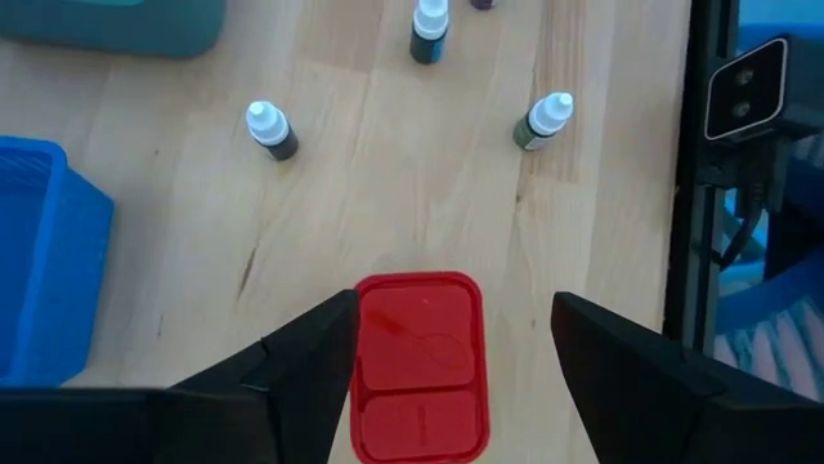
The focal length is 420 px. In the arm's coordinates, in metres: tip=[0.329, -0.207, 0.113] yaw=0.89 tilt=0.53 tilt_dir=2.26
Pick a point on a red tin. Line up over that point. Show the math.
Red tin: pixel (419, 367)
Spot straight below the gripper: (433, 308)
Error right in the picture ≈ -0.004 m
Error up in the picture ≈ -0.020 m
Picture right, in the arm's axes = (cos(yaw), sin(yaw)) = (cos(0.89), sin(0.89)) = (0.629, 0.777)
Picture up, in the arm's axes = (-sin(yaw), cos(yaw)) = (-0.777, 0.629)
Move = error right × picture right + error up × picture up = -0.004 × (0.629, 0.777) + (-0.020) × (-0.777, 0.629) = (0.013, -0.016) m
New position = tip + move = (0.329, -0.207) + (0.013, -0.016) = (0.342, -0.223) m
Length of the move = √(0.013² + (-0.016)²) = 0.021 m
Lined up to begin with (within 0.02 m)? 0.021 ≥ 0.02, so no
